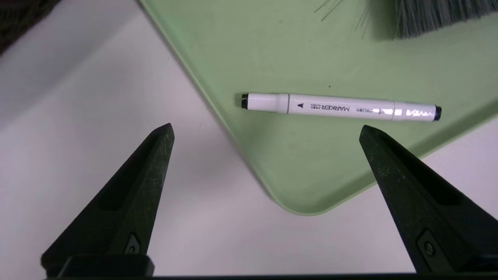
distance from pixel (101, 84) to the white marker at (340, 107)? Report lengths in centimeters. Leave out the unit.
20.5
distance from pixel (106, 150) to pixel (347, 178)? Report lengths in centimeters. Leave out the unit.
22.0
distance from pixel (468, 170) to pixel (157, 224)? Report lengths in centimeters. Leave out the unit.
27.9
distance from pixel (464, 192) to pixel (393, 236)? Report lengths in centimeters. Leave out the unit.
6.9
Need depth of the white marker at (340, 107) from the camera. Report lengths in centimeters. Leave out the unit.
19.0
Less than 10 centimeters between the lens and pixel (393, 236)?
No
